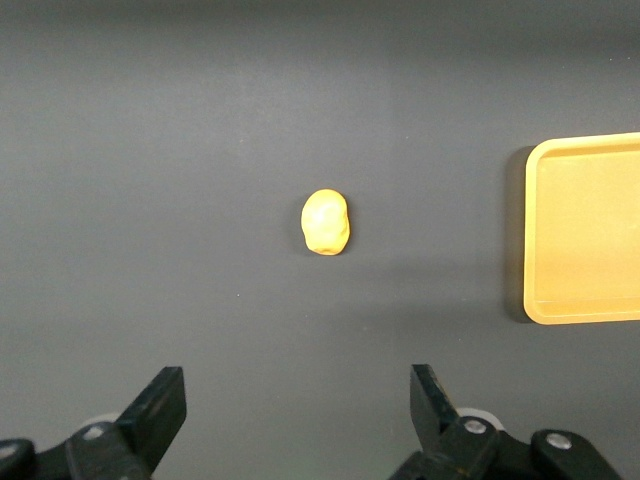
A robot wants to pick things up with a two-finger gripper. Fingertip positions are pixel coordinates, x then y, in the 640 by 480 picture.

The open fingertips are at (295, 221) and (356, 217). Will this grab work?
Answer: Yes

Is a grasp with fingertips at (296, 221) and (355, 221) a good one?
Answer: Yes

